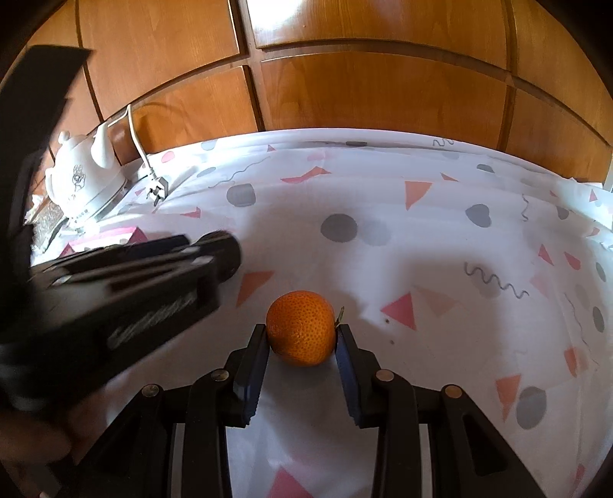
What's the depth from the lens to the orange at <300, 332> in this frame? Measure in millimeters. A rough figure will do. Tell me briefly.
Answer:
103 millimeters from the camera.
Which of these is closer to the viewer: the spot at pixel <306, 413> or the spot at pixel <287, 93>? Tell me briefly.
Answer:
The spot at pixel <306, 413> is nearer the lens.
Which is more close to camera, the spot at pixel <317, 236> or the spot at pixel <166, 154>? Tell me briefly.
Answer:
That's the spot at pixel <317, 236>.
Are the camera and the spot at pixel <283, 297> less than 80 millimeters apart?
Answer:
No
